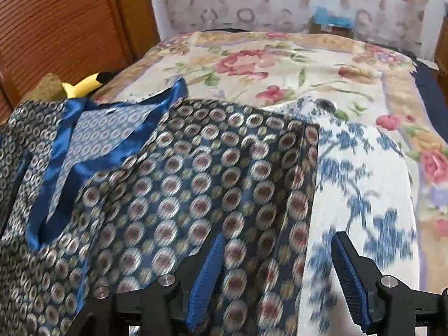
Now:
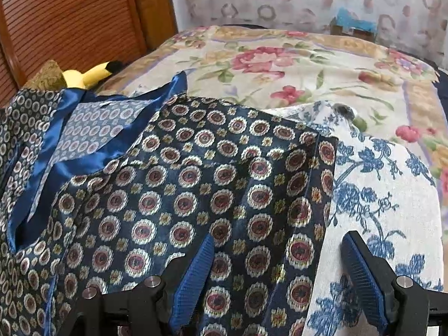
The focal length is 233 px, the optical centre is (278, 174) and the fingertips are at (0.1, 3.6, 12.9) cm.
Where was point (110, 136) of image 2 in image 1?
[122, 138]
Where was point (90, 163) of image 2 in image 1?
[107, 161]
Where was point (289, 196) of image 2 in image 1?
[284, 168]
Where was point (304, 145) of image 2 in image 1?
[293, 130]
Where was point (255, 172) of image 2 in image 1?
[255, 153]
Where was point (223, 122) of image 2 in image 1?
[224, 119]
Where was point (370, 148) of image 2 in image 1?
[346, 130]
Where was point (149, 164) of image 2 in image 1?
[167, 156]
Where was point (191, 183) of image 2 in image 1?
[204, 166]
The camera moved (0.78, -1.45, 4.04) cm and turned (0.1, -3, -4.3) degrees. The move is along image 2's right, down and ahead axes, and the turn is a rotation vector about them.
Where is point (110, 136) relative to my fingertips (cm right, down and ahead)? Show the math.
Same point in image 1: (122, 138)
Lens distortion: too large to triangulate
Depth: about 17.3 cm
Right of the camera: about -15.7 cm
Down from the camera: about -3.5 cm
Offset = (right, down, depth) - fingertips = (-15.7, -3.5, 17.3) - (0.1, 3.6, 12.9) = (-15.8, -7.1, 4.4) cm
Is that point where the fingertips would close? no
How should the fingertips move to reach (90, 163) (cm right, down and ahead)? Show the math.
Same point in image 1: (107, 161)
Lens distortion: too large to triangulate
Depth: about 14.2 cm
Right of the camera: about -15.3 cm
Down from the camera: about -0.9 cm
Offset = (right, down, depth) - fingertips = (-15.3, -0.9, 14.2) - (0.1, 3.6, 12.9) = (-15.4, -4.5, 1.3) cm
Is that point where the fingertips would close? no
